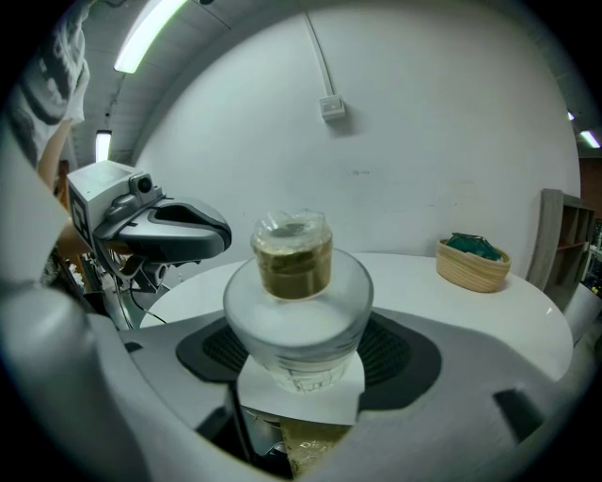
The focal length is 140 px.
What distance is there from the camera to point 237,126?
59.5cm

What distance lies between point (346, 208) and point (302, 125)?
15.47 inches

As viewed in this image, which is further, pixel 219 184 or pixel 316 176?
pixel 219 184

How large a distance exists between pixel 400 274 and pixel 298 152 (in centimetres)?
58.1

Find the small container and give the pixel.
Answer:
(293,281)

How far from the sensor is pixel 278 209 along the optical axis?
0.64 meters

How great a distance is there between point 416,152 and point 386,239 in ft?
1.16

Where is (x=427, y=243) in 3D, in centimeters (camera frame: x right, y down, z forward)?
(49.8, 2.4, 45.7)

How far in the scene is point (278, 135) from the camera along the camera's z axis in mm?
544

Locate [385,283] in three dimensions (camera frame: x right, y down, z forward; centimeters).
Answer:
(22.4, 12.5, 34.2)

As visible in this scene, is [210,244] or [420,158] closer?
[210,244]

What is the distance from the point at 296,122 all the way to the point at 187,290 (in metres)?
0.80

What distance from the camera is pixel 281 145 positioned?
55.4 cm

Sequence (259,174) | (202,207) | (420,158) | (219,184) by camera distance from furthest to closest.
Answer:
(219,184) > (259,174) > (420,158) > (202,207)

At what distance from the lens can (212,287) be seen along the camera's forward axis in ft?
1.48

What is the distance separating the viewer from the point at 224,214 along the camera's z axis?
77.6 centimetres

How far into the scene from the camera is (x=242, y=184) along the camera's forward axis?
677 mm

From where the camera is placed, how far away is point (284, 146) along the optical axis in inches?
21.70
